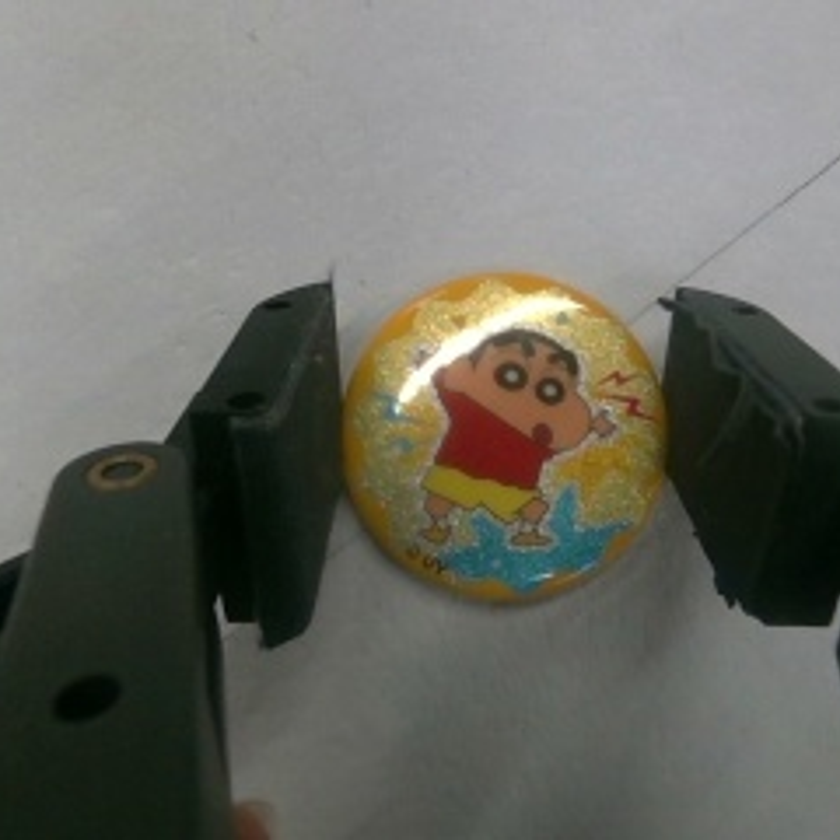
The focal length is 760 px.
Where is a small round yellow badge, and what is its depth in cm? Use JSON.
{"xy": [505, 425], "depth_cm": 9.2}
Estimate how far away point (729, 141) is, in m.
0.11
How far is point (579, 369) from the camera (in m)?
0.09
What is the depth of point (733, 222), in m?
0.11
